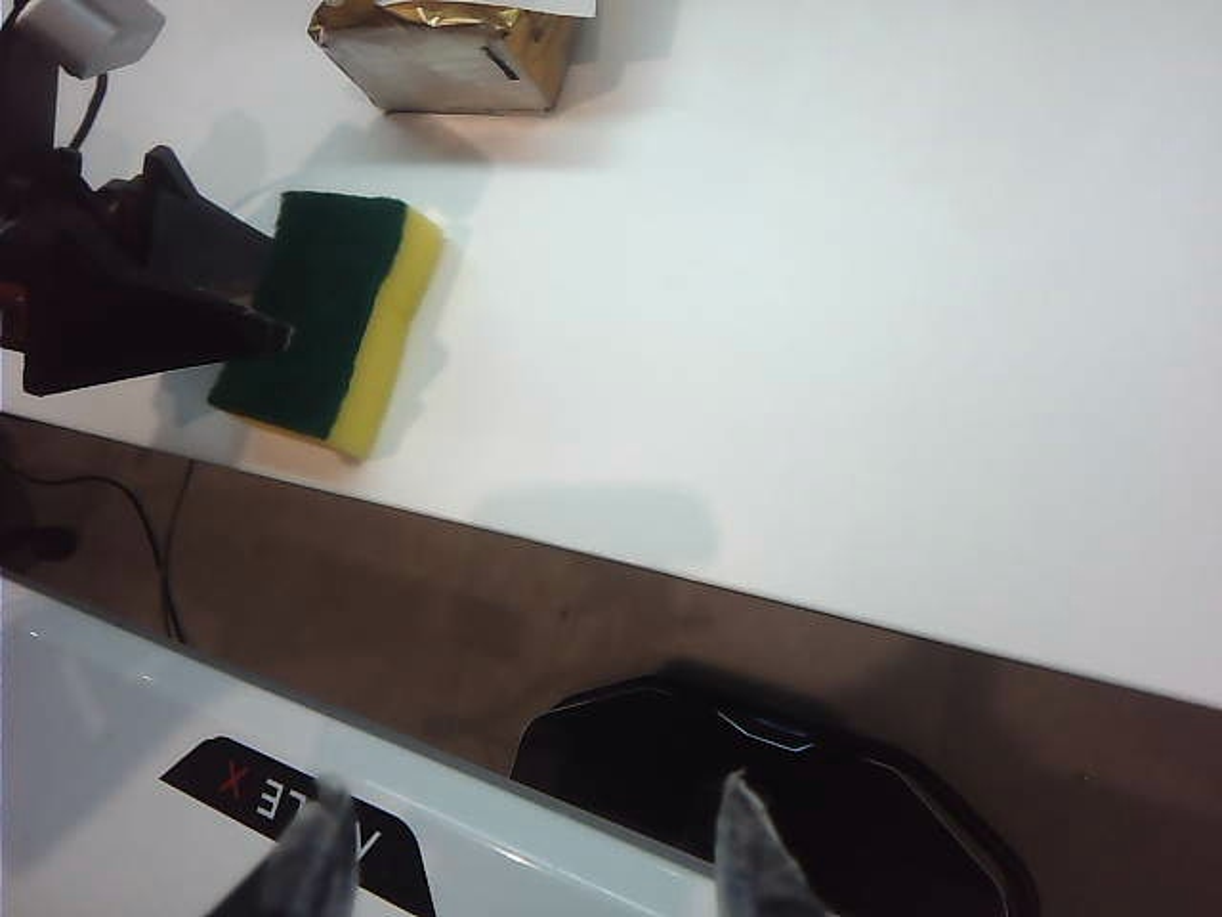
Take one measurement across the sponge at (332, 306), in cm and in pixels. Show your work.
True size ≈ 10.1 cm
Edge pixels: (288, 429), (372, 199)
Apparent size = √((372 − 288)² + (429 − 199)²) = 245 px
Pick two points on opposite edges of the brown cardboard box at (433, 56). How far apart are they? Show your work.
True size ≈ 10.5 cm
Edge pixels: (326, 53), (567, 60)
Apparent size = √((567 − 326)² + (60 − 53)²) = 241 px
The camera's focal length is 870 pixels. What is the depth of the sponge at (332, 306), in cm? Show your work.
Depth = focal length × true size ÷ apparent size = 870 × 10.1 ÷ 245 = 35.9 cm
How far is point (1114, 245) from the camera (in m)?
0.261
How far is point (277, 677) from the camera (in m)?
1.375
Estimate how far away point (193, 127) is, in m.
0.476
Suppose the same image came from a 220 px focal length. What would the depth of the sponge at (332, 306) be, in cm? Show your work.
Depth = focal length × true size ÷ apparent size = 220 × 10.1 ÷ 245 = 9.1 cm
